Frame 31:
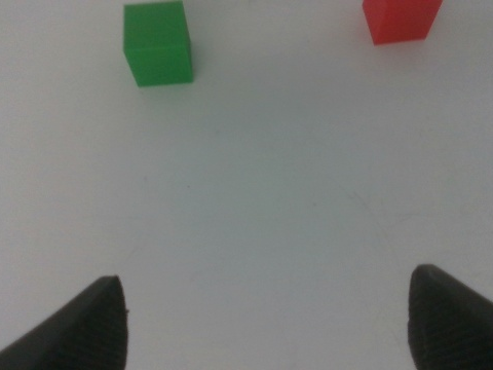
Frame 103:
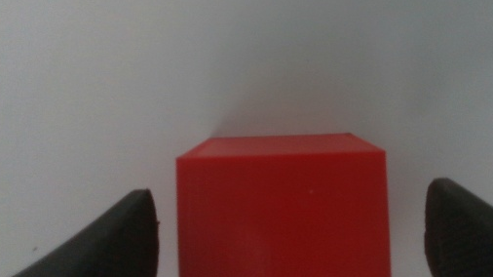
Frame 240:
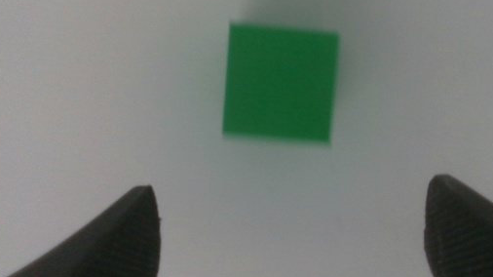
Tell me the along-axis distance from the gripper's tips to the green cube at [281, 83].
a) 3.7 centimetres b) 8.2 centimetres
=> b
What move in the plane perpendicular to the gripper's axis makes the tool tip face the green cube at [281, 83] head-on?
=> 0.4 centimetres left and 1.1 centimetres up.
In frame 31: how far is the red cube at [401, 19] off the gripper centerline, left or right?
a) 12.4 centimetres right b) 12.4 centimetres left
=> a
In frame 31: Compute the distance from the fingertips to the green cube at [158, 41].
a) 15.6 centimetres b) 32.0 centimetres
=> b
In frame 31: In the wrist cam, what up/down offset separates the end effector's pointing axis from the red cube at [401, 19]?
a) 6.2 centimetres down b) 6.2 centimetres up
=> b
